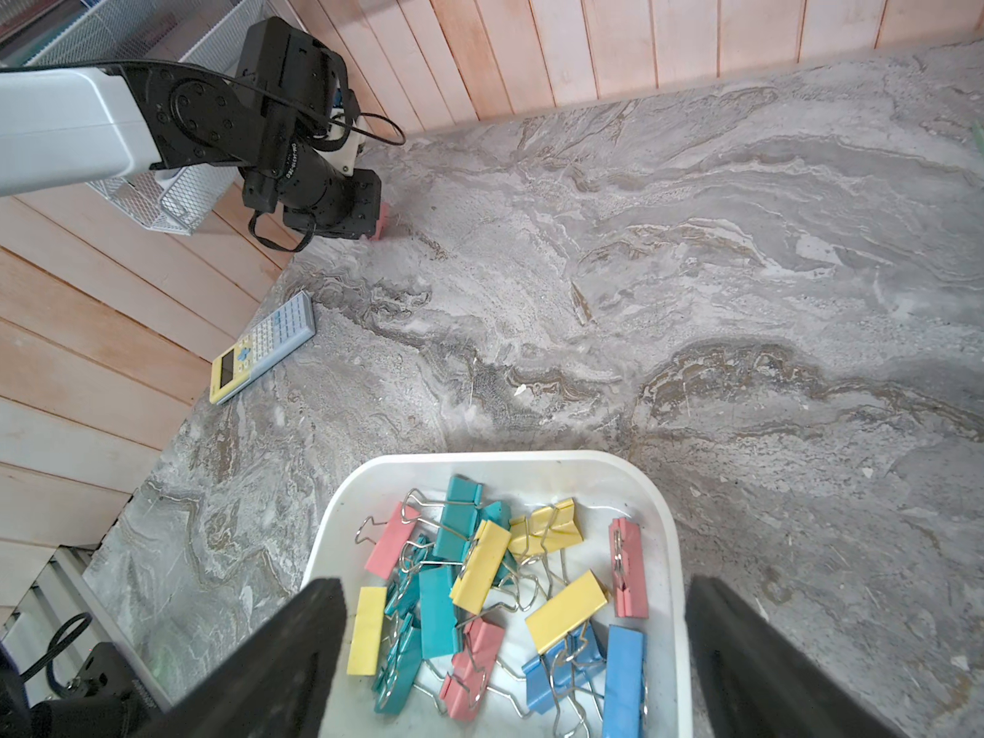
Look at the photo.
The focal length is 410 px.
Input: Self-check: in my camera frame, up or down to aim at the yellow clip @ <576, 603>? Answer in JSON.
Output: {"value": "down"}
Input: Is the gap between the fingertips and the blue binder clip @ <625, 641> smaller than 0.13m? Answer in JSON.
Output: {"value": false}
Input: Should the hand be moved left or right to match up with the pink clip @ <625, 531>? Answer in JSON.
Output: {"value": "right"}
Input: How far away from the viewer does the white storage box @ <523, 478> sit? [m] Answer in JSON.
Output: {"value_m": 0.283}
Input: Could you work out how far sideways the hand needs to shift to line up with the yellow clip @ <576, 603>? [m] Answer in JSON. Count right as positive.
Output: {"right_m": 0.034}
